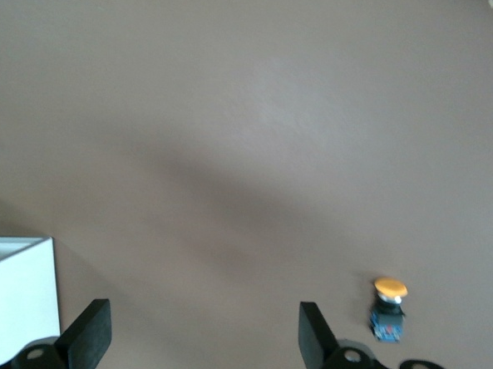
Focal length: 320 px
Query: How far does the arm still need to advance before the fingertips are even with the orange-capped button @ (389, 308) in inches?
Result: 10.0 in
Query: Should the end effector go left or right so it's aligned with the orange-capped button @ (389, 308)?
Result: right
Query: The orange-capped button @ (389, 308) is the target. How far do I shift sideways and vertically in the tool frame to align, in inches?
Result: right 9.1 in / down 5.1 in
